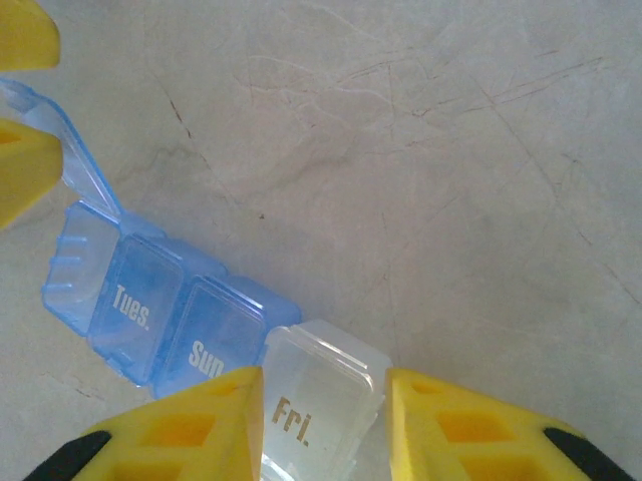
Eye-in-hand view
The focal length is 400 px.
How much distance separates the camera from the spot at pixel (22, 309)? No need to be exact. Answer in a sentence.
The estimated depth of the spot at pixel (22, 309) from the camera is 17 centimetres.
Quick one: the spot at pixel (63, 388) or the spot at pixel (375, 222), which is farther out from the camera? Answer in a sentence.
Comparing the spot at pixel (63, 388) and the spot at pixel (375, 222), the more distant object is the spot at pixel (63, 388).
how far apart the spot at pixel (375, 222) and the spot at pixel (238, 22)
No need to be exact. Answer in a sentence.
The straight-line distance between the spot at pixel (375, 222) and the spot at pixel (238, 22) is 8 centimetres.
In three-dimensional space, how far apart are the spot at pixel (63, 388) and the spot at pixel (22, 309)? No need to be exact. Answer in a sentence.
In the real scene, the spot at pixel (63, 388) and the spot at pixel (22, 309) are separated by 4 centimetres, point to point.
From this vantage point, how far off is the spot at pixel (238, 22)? No need to be exact. Answer in a sentence.
The camera is separated from the spot at pixel (238, 22) by 13 centimetres.
Tell me which of the spot at pixel (198, 64) and the spot at pixel (316, 320) is more distant from the lens. Answer in a sentence.
Looking at the spot at pixel (198, 64) and the spot at pixel (316, 320), the one further back is the spot at pixel (198, 64).
If I'm looking through this camera, how far away is the spot at pixel (253, 84)? No need to be exact. Answer in a sentence.
The camera sees the spot at pixel (253, 84) at a depth of 13 centimetres.
How far apart are the spot at pixel (198, 64) and the spot at pixel (316, 320) in real space, point to point? No need to be exact. Reply in plain English.
Straight-line distance, the spot at pixel (198, 64) to the spot at pixel (316, 320): 10 centimetres.
